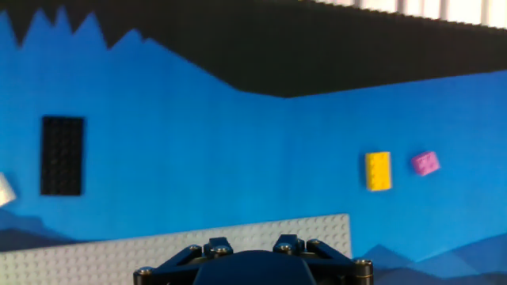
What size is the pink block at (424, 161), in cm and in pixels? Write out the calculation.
True size ≈ 1.8 cm
Edges: (421, 153), (429, 172)
Size in the image = √((429 - 421)² + (172 - 153)²) = 21 px
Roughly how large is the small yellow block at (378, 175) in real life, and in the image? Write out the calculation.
True size ≈ 3.3 cm
Edges: (377, 153), (379, 190)
Size in the image = √((379 - 377)² + (190 - 153)²) = 37 px
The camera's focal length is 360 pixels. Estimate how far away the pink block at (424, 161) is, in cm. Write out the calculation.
Distance from the camera = focal length · true size / size in the image = 360 · 1.8 / 21 = 30.9 cm
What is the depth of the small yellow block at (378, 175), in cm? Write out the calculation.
Distance from the camera = focal length · true size / size in the image = 360 · 3.3 / 37 = 32.1 cm
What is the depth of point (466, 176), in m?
0.326
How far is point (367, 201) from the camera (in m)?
0.319
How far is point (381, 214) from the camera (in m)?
0.320
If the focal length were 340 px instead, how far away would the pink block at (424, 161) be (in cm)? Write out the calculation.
Distance from the camera = focal length · true size / size in the image = 340 · 1.8 / 21 = 29.1 cm
